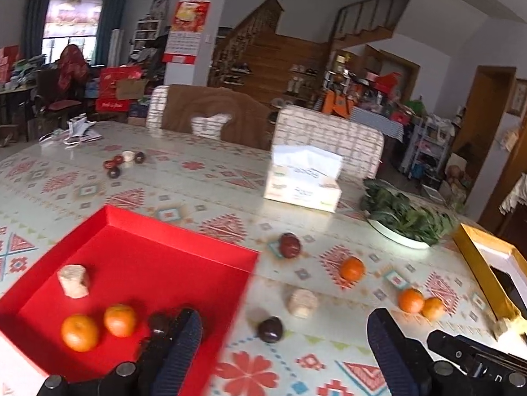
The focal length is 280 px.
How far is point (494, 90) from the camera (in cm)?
243.3
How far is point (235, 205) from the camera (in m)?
0.479
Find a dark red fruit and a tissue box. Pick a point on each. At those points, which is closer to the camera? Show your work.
Dark red fruit: pixel (290, 245), depth ≈ 37.4 cm
Tissue box: pixel (303, 185), depth ≈ 50.0 cm
Depths: 37.4 < 50.0
Closer: dark red fruit
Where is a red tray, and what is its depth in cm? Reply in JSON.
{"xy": [178, 241], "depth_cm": 33.7}
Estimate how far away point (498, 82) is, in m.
2.307
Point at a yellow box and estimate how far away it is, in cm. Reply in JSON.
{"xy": [506, 277], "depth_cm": 48.2}
